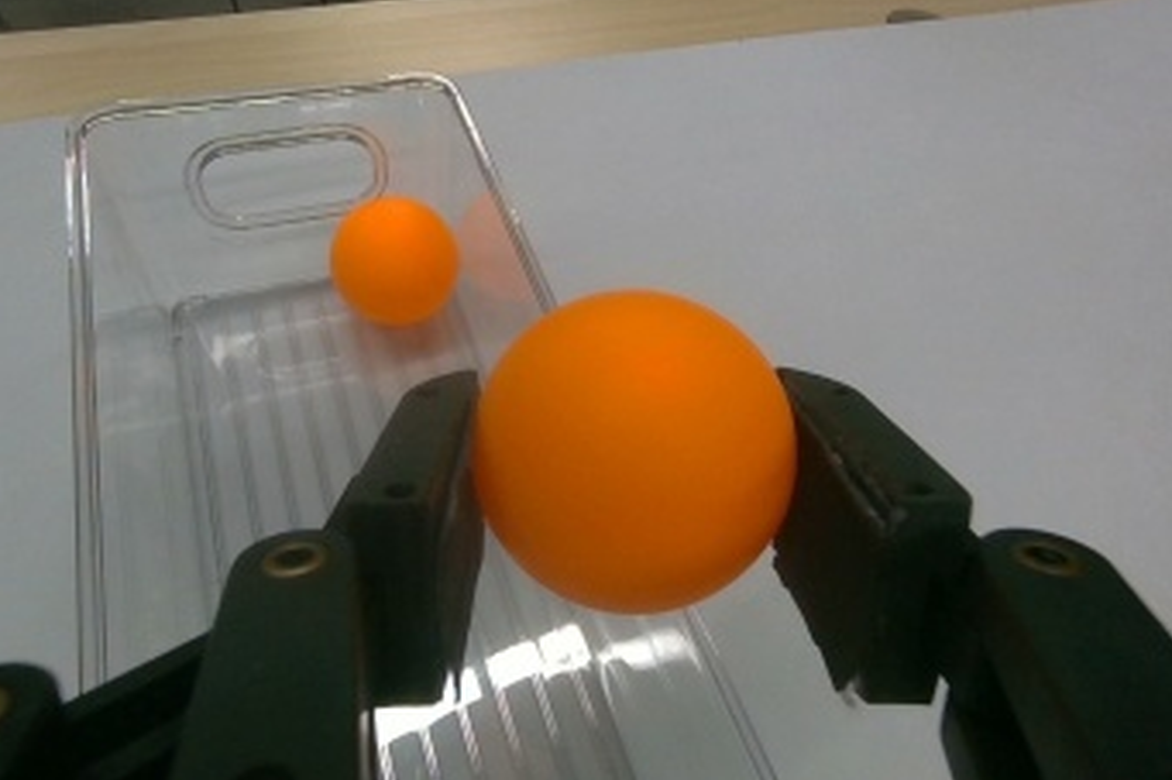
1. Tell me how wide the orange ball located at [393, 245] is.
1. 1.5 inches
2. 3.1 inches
1. 1.5 inches
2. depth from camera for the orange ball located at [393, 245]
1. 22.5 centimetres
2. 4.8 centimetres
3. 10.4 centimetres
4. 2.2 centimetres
1. 22.5 centimetres
